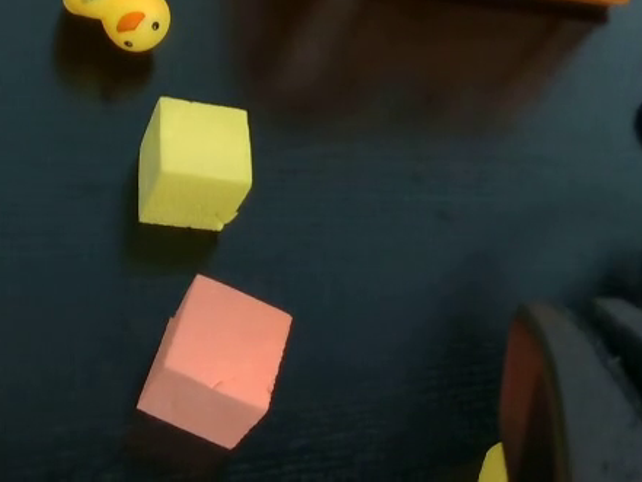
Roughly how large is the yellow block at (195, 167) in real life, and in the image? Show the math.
True span ~ 5.0 cm
Endpoints: (189, 226), (202, 103)
Span in pixels = sqrt((202 - 189)**2 + (226 - 103)**2) = 124 px
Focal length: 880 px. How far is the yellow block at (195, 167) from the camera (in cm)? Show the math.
Distance = focal length * true span / span in pixels = 880 * 5.0 / 124 = 35.5 cm
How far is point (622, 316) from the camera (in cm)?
10.5
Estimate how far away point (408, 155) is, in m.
0.427
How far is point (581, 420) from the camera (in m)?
0.082
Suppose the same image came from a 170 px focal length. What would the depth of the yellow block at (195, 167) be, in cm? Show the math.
Distance = focal length * true span / span in pixels = 170 * 5.0 / 124 = 6.9 cm
